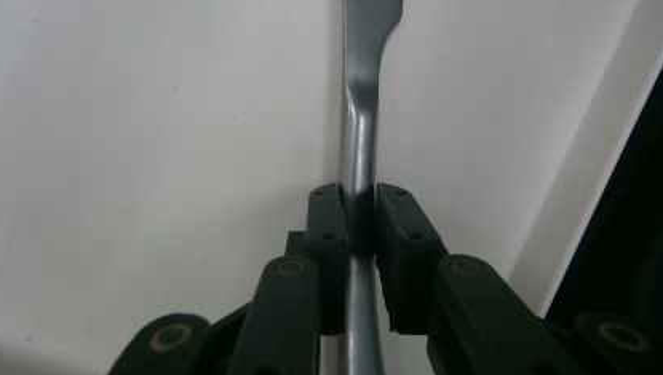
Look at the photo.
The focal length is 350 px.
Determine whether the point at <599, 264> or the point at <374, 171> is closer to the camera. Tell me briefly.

That's the point at <374, 171>.

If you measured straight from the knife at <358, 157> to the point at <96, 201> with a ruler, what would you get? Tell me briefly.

Around 3.1 inches.

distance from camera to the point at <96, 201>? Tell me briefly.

It's about 4.0 inches away.

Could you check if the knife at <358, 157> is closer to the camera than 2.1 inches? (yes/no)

no

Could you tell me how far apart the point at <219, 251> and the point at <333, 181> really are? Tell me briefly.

Approximately 1.6 inches.

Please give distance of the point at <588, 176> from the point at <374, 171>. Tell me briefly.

~3.1 inches

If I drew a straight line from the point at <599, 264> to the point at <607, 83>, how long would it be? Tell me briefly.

Estimated: 3.0 inches.

